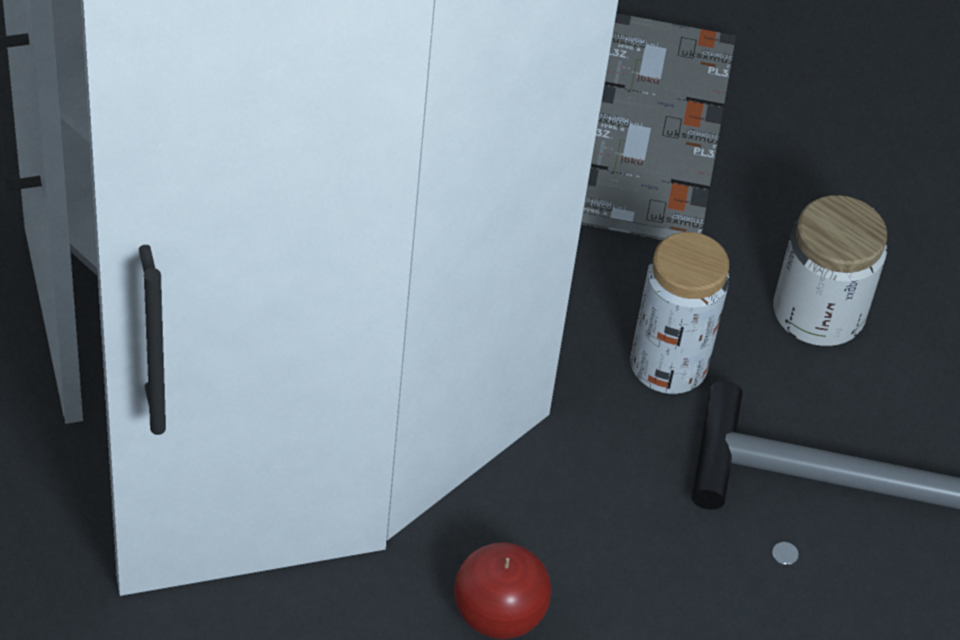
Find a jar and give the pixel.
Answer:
[680, 312]

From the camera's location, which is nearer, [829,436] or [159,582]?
[159,582]

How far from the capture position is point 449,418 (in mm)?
1968

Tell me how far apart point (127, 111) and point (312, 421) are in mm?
372

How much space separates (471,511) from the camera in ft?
6.724

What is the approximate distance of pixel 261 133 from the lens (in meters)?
1.601

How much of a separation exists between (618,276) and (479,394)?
271 millimetres

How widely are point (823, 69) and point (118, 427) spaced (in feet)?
2.819

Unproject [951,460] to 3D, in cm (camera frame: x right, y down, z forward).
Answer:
(38.4, 11.4, 211.6)

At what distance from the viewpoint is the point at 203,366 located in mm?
1773

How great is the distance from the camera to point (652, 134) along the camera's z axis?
7.510 feet

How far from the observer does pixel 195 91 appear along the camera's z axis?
1556 mm

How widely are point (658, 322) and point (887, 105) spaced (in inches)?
16.39

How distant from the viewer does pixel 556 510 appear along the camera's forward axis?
205.6 cm

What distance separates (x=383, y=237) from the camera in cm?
171.2

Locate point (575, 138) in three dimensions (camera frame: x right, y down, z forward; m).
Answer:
(0.067, -0.127, 1.825)

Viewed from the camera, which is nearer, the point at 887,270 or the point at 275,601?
the point at 275,601

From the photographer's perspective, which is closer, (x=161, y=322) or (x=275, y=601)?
(x=161, y=322)

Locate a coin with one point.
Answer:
[785, 553]
